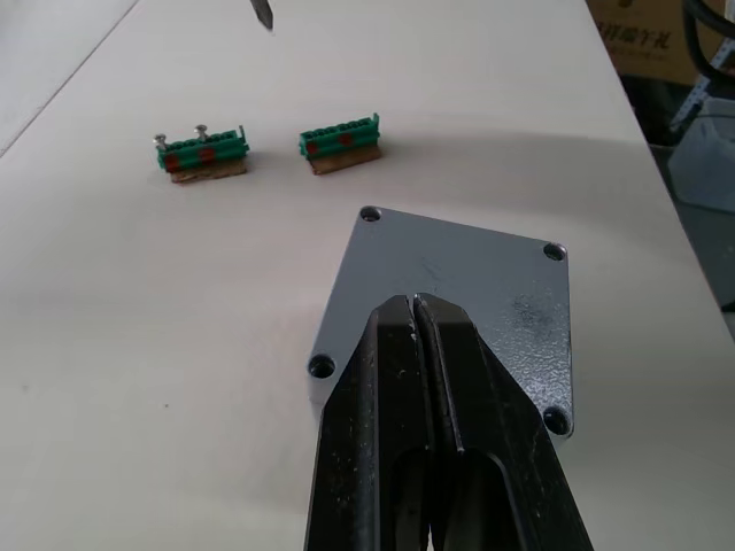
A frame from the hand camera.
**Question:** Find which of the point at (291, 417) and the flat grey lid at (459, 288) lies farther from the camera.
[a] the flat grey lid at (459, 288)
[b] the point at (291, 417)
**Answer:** b

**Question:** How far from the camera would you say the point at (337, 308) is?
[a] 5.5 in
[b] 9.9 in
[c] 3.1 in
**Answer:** a

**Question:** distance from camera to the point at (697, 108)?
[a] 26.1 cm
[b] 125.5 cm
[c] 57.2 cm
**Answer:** b

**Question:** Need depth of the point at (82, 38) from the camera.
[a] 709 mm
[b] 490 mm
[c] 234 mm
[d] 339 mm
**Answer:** d

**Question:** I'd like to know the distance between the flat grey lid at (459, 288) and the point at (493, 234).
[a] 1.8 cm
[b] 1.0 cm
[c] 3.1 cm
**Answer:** c

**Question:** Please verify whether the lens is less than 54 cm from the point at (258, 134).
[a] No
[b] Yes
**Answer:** b

